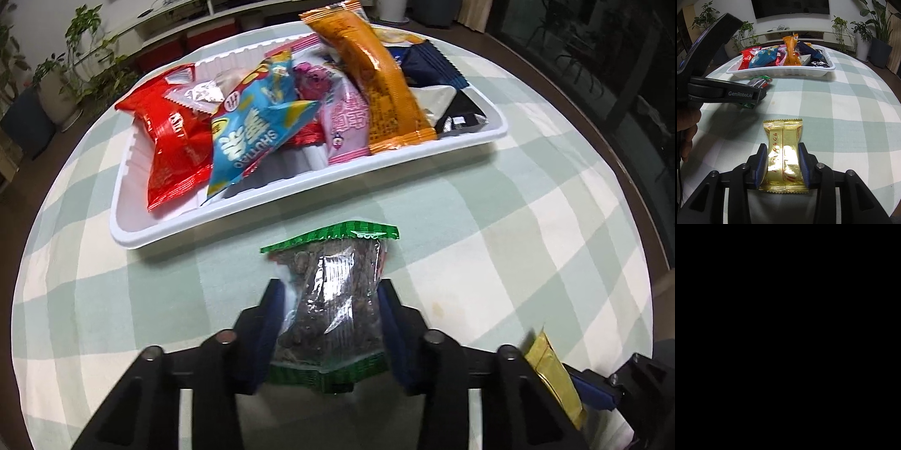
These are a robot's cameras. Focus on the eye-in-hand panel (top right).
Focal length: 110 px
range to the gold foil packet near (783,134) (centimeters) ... 11.1
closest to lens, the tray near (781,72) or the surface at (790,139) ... surface at (790,139)
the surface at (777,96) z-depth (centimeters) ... 18.9
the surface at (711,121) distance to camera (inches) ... 6.5
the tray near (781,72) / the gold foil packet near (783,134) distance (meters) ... 0.156
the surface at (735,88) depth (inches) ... 3.7
